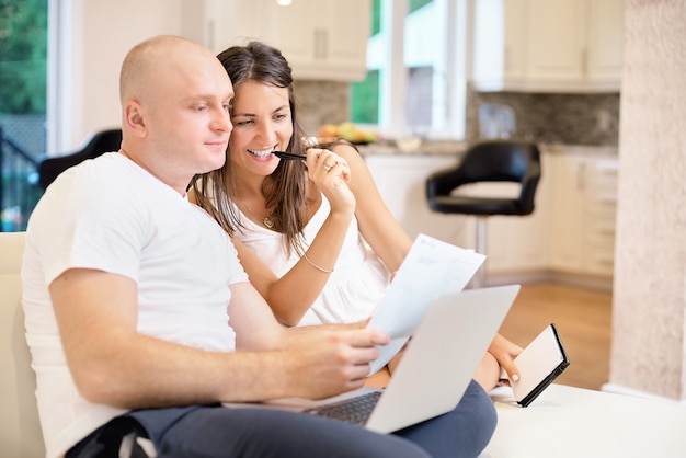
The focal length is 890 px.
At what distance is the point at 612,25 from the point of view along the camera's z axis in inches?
247

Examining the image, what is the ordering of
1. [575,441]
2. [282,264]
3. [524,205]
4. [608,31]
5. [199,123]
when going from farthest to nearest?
1. [608,31]
2. [524,205]
3. [282,264]
4. [575,441]
5. [199,123]

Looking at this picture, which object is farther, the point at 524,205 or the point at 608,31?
the point at 608,31

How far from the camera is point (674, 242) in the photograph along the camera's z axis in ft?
10.5

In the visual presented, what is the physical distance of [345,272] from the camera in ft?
7.04

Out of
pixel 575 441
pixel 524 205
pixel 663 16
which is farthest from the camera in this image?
pixel 524 205

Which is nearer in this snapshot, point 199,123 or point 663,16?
point 199,123

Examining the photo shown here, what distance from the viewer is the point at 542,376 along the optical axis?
1.85 metres

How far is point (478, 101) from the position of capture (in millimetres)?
6750

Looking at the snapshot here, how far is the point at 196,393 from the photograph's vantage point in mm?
1229

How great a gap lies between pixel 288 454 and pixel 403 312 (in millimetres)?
270

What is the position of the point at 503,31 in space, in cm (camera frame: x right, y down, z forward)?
(114, -140, 630)

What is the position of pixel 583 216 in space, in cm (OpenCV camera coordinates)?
(167, -9, 614)

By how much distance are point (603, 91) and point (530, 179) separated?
6.96 feet

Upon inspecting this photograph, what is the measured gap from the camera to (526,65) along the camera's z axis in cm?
640

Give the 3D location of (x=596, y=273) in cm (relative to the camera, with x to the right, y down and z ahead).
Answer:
(174, 30, 609)

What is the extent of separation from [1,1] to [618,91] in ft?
14.3

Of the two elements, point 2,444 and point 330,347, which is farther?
point 2,444

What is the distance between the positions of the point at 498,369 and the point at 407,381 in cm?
82

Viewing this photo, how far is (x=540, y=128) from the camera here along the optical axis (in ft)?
23.6

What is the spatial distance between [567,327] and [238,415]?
3960 millimetres

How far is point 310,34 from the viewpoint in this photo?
5.49 meters

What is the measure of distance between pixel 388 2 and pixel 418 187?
146cm
